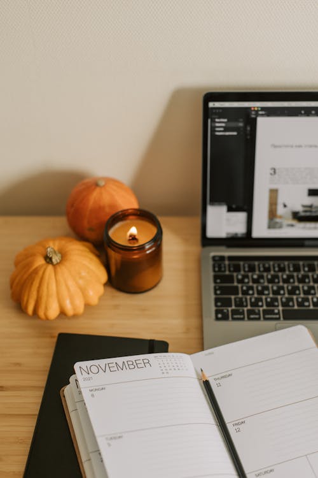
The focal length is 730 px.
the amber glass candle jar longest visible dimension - 10.1 cm
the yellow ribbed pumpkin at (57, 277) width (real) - 11.2 cm
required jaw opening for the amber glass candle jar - 6.8 cm
